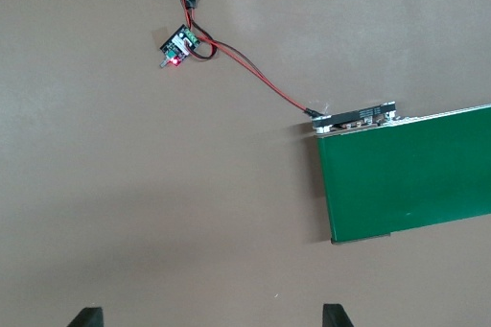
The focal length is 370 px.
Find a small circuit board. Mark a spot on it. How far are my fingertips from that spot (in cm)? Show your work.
Where the fingertips would meet: pixel (215, 314), depth ~ 16.4 cm
Small circuit board: pixel (183, 40), depth ~ 52.7 cm
Ahead = object depth - fingertip depth = 52.7 - 16.4 = 36.3 cm
Right of the fingertips ~ -6.8 cm
Down from the fingertips ~ -25.2 cm
Distance = sqrt(ahead**2 + right**2 + down**2) = sqrt(36.3**2 + (-6.8)**2 + (-25.2)**2) = 44.7 cm
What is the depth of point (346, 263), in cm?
59.9
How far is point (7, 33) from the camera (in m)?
0.534
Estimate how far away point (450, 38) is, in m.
0.535
